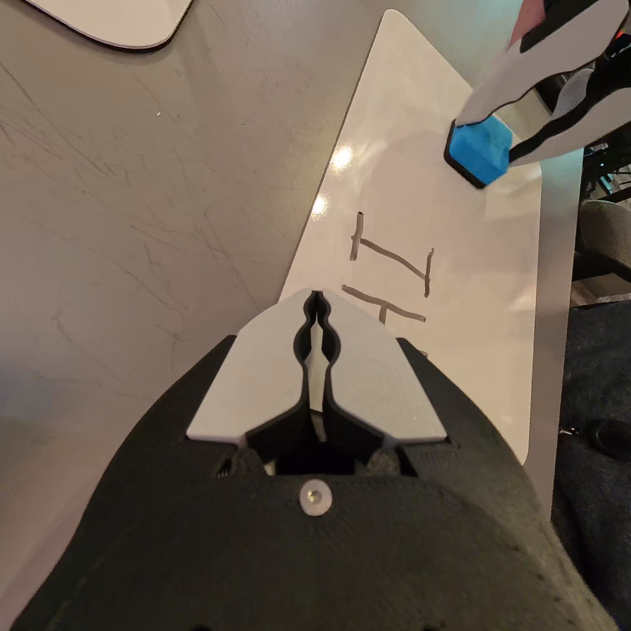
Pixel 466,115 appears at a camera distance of 19.8 centimetres.
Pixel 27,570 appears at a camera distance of 8.7 centimetres.
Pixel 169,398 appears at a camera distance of 7.2 centimetres.
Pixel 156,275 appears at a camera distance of 11.6 centimetres.
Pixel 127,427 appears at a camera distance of 10.4 centimetres.
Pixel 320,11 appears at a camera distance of 18.4 centimetres.
